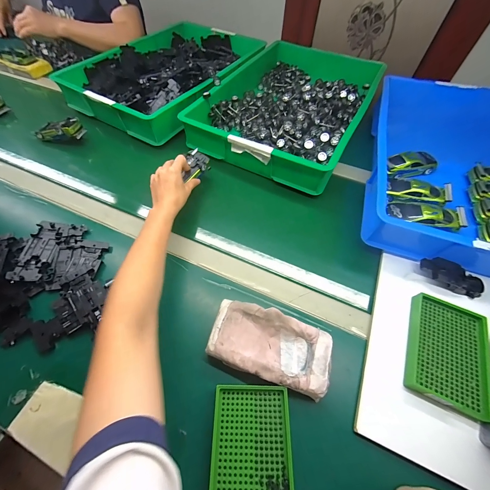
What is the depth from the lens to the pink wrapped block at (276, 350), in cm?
33.1
